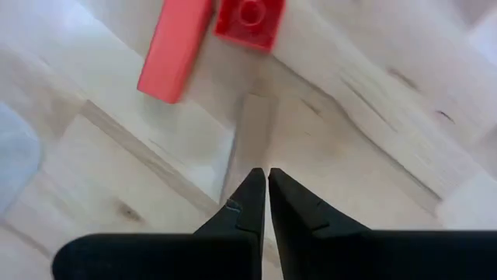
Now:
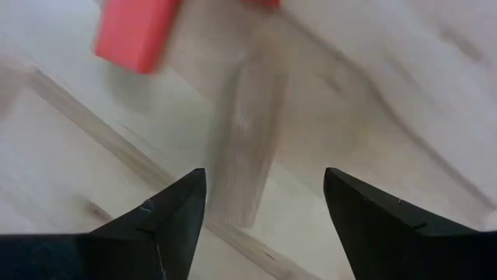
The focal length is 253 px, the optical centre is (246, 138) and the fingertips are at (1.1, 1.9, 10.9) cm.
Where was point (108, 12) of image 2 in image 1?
[148, 59]
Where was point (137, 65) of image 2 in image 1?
[168, 97]
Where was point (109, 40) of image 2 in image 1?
[147, 79]
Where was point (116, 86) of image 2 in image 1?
[149, 113]
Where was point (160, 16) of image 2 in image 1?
[186, 63]
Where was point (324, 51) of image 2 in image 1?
[304, 84]
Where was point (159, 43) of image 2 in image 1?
[184, 82]
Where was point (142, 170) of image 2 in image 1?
[167, 177]
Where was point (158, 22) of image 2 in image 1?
[184, 66]
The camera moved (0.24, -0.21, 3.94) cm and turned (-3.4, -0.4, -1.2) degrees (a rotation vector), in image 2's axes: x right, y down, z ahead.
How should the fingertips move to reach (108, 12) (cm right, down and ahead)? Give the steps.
In image 1: (148, 59)
Lens distortion: small
Corrected for the turn = (148, 59) rotated by (3.4, 0.4, 1.2) degrees = (150, 40)
Shift in x = 150 - 108 = 42 px
Pixels from centre = 150 - 246 = -96 px
Depth = (focal length × move right - pixels from centre × move ahead) / shift = (253 × 0.24 - (-96) × 3.94) / 42 = (60.72 - (-378.24)) / 42 = 438.96 / 42 = 10.5 cm
Right of the camera = (x - centre x) × depth / focal length = (108 - 246) × 10.5 / 253 = -5.7 cm
Down from the camera = (y - centre y) × depth / focal length = (12 - 138) × 10.5 / 253 = -5.2 cm
From the fingertips = (right, down, depth) - fingertips = (-5.7, -5.2, 10.5) - (1.1, 1.9, 10.9) = (-6.8, -7.1, -0.4) cm
If I closed now, would that point be between the fingertips? no
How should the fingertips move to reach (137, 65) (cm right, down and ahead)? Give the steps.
In image 1: (168, 97)
Lens distortion: small
Corrected for the turn = (168, 97) rotated by (3.4, 0.4, 1.2) degrees = (170, 80)
Shift in x = 170 - 137 = 33 px
Pixels from centre = 170 - 246 = -76 px
Depth = (focal length × move right - pixels from centre × move ahead) / shift = (253 × 0.24 - (-76) × 3.94) / 33 = (60.72 - (-299.44)) / 33 = 360.16 / 33 = 10.9 cm
Right of the camera = (x - centre x) × depth / focal length = (137 - 246) × 10.9 / 253 = -4.7 cm
Down from the camera = (y - centre y) × depth / focal length = (65 - 138) × 10.9 / 253 = -3.1 cm
From the fingertips = (right, down, depth) - fingertips = (-4.7, -3.1, 10.9) - (1.1, 1.9, 10.9) = (-5.8, -5.0, 0.0) cm
If I closed now, would that point be between the fingertips? no
